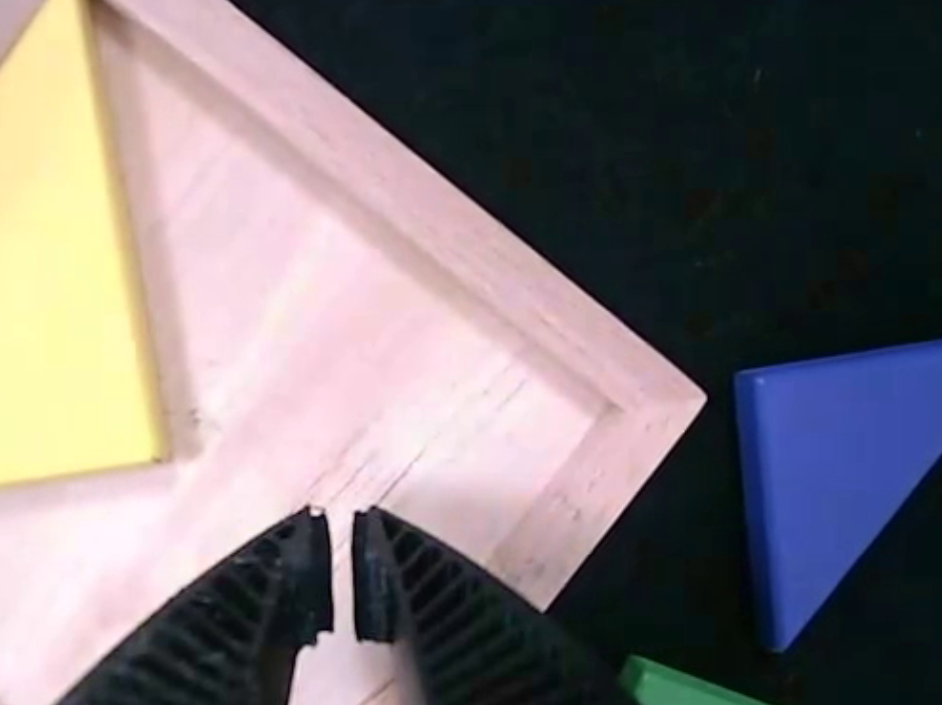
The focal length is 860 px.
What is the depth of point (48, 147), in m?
0.123
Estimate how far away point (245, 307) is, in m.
0.136
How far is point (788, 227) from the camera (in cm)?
14.3
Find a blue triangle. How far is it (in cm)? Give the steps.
Position in the image: (849, 454)
Edge pixels: (744, 370), (907, 499)
Size in the image = √((907 − 744)² + (499 − 370)²) = 208 px
True size ≈ 3.5 cm
Distance = focal length × true size ÷ size in the image = 860 × 3.5 ÷ 208 = 14.5 cm
